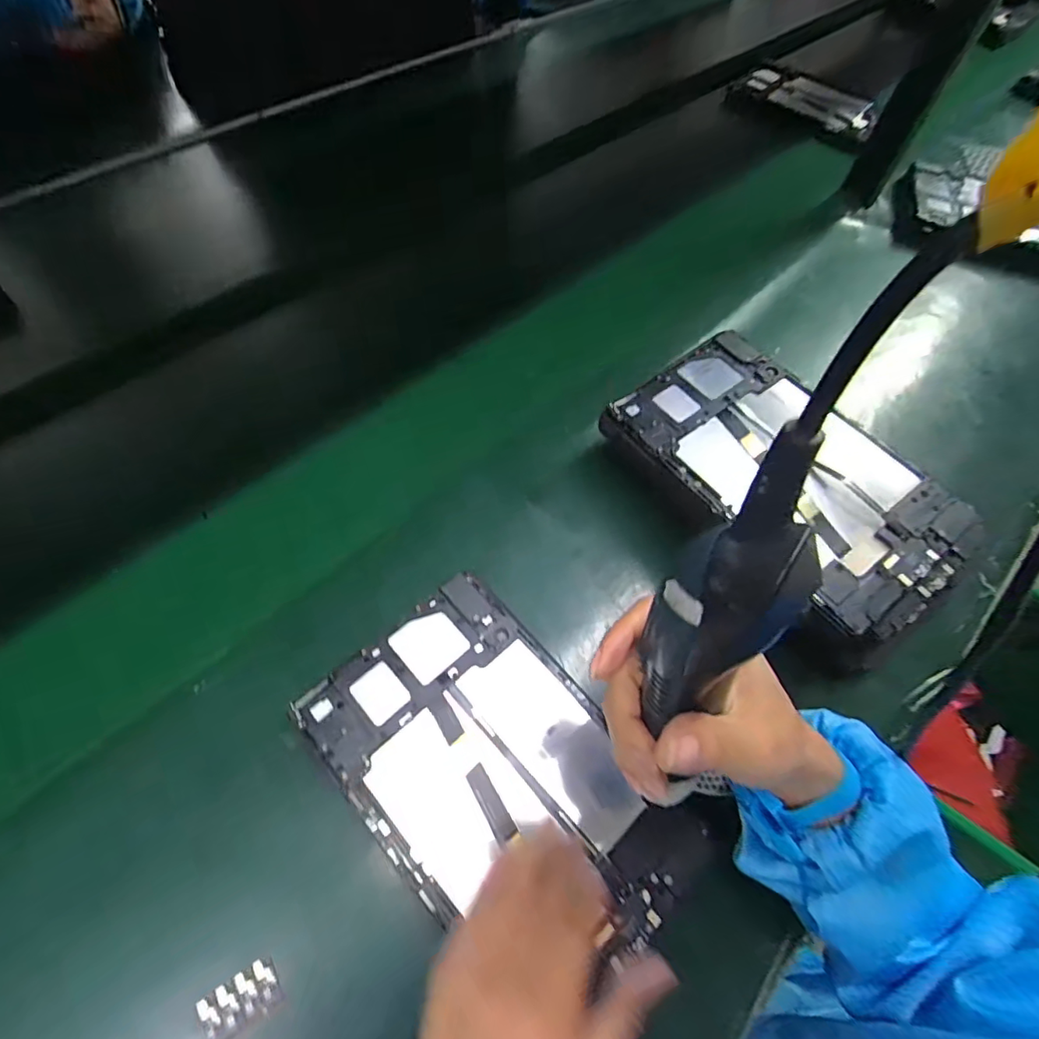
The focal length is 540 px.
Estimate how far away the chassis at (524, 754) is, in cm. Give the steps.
Edge pixels: (356, 655), (654, 938)
Real size ~ 26.0 cm
Size in pixels = sqrt((654 - 356)**2 + (938 - 655)**2) = 411 px
Distance from the camera = focal length * real size / size in pixels = 540 * 26.0 / 411 = 34.2 cm
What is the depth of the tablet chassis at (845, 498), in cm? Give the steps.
Edge pixels: (656, 375), (936, 596)
Real size ~ 27.6 cm
Size in pixels = sqrt((936 - 656)**2 + (596 - 375)**2) = 357 px
Distance from the camera = focal length * real size / size in pixels = 540 * 27.6 / 357 = 41.7 cm
